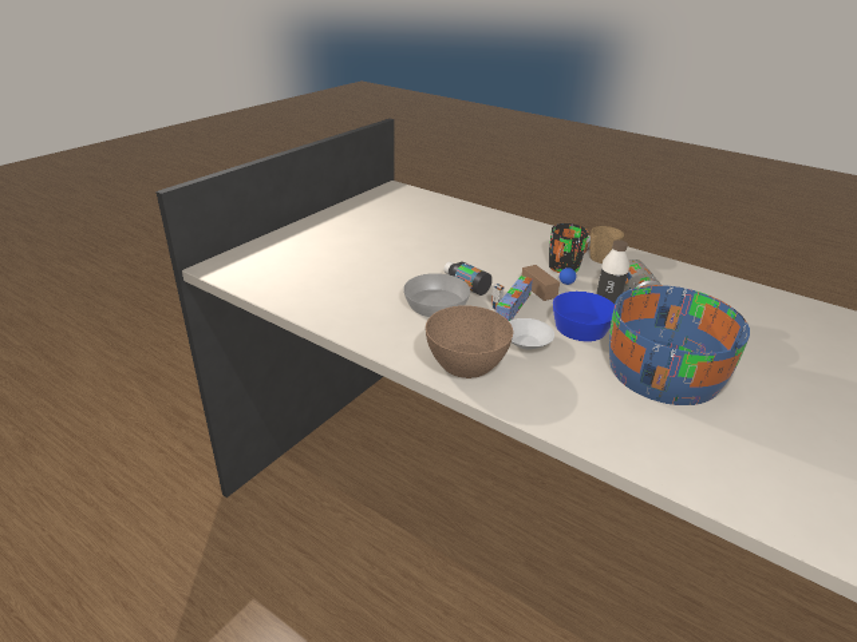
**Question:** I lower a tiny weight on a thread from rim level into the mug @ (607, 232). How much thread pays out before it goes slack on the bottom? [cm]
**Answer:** 6.5

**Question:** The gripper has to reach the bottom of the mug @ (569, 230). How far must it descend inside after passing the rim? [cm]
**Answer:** 9.7

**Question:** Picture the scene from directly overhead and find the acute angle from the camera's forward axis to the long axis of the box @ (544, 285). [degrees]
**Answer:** 28

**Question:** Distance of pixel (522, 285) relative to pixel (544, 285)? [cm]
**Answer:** 5.2

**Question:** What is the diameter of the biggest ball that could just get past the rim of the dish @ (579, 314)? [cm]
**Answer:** 12.9

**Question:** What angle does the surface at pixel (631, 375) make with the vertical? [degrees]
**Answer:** 10

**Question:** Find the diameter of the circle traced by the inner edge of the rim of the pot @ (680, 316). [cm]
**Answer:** 22.6

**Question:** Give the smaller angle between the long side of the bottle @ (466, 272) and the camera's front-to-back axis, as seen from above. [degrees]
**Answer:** 47

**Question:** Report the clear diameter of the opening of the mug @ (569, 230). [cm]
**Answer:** 8.1

